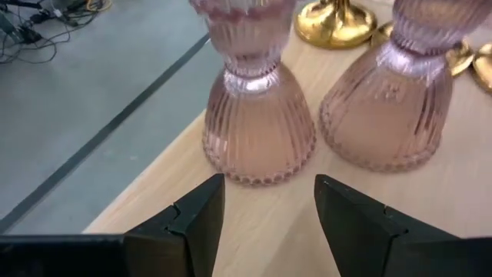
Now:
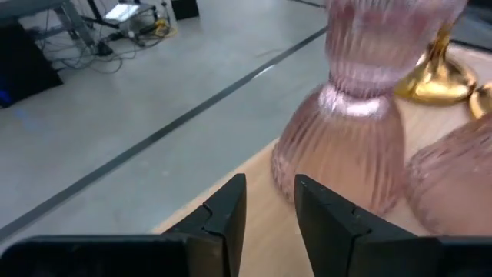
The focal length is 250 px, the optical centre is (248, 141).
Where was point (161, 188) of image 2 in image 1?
[133, 173]
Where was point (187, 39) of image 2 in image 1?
[125, 11]
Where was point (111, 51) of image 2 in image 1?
[39, 37]
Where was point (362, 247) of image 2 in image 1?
on the gripper
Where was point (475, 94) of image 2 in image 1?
[375, 32]
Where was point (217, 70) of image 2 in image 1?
[166, 41]
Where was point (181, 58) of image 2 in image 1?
[123, 34]
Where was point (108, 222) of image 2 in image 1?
[86, 217]
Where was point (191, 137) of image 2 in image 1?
[153, 116]
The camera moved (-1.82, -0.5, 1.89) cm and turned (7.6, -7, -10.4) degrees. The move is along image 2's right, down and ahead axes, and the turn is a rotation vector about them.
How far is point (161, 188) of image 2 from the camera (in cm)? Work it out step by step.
In image 1: (133, 173)
Lens distortion: small
Corrected for the turn = (133, 173) rotated by (-7.6, 7, 10.4) degrees = (160, 187)
Shift in x = 160 - 161 = -1 px, too small to triangulate
Depth: about 136.7 cm
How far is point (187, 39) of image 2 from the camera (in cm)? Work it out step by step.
In image 1: (125, 11)
Lens distortion: small
Corrected for the turn = (125, 11) rotated by (-7.6, 7, 10.4) degrees = (186, 40)
Shift in x = 186 - 187 = -1 px, too small to triangulate
Depth: about 258.6 cm
